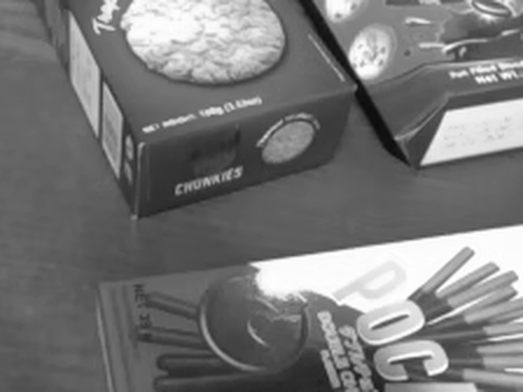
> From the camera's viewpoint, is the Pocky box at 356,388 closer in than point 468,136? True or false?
True
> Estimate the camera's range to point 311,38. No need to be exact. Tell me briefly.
The image puts point 311,38 at a depth of 27 cm.
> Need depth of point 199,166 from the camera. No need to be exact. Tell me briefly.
Point 199,166 appears at a camera distance of 25 cm.
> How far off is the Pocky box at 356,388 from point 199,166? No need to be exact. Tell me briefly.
Point 199,166 and the Pocky box at 356,388 are 9 cm apart.
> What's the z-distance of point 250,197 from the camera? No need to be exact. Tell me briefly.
Point 250,197 has a depth from the camera of 28 cm.
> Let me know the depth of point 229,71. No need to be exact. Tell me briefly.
The camera depth at point 229,71 is 25 cm.
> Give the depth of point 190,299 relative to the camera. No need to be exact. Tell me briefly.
The distance from the camera to point 190,299 is 22 cm.
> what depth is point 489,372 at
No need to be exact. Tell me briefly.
Along the camera's viewing axis, point 489,372 is 22 cm out.
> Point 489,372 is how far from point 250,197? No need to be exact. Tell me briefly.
Between point 250,197 and point 489,372, the distance is 10 cm.
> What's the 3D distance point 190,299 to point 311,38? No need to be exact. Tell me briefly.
Point 190,299 and point 311,38 sit about 11 cm from each other.
